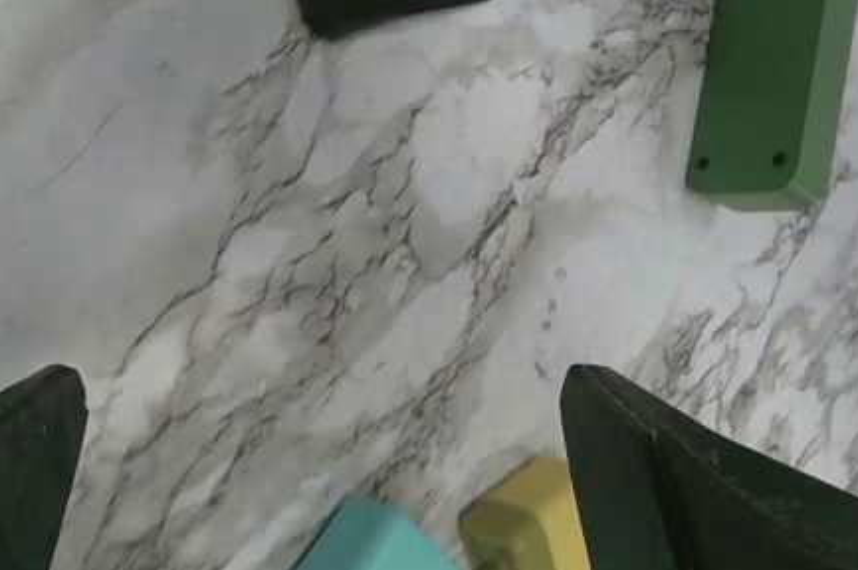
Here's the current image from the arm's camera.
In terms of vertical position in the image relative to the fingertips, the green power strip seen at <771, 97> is further up.
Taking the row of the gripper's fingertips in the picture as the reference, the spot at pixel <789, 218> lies above it.
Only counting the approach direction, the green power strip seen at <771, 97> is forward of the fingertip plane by 18.6 cm.
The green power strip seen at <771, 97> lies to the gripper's right.
